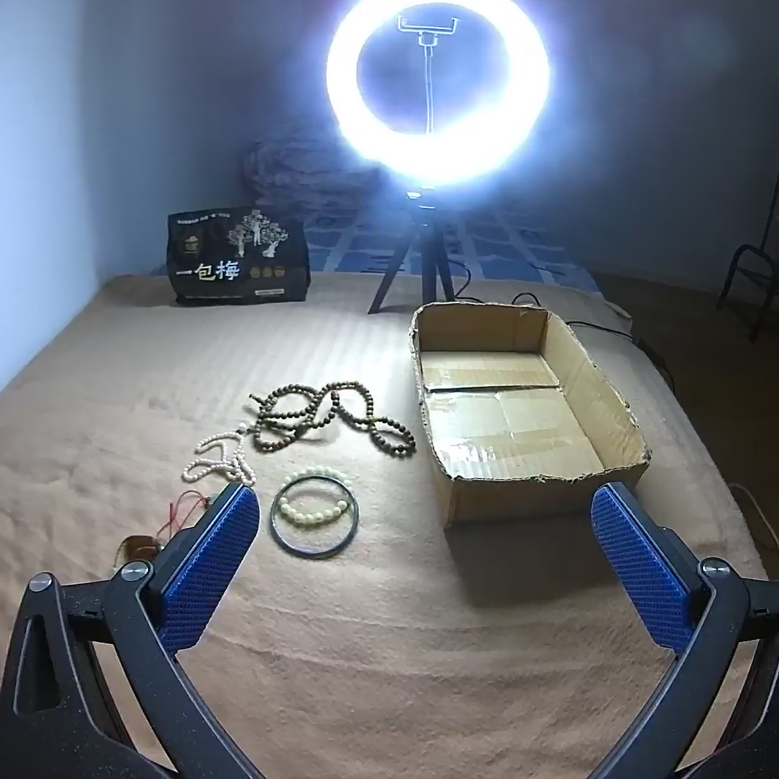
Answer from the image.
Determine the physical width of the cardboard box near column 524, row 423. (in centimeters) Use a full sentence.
Measured across, the cardboard box near column 524, row 423 comes to 19 cm.

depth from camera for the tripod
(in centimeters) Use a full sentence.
From the viewpoint of this photo, the tripod is 48 cm away.

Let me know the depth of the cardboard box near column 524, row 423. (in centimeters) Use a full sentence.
The depth at the cardboard box near column 524, row 423 is 38 cm.

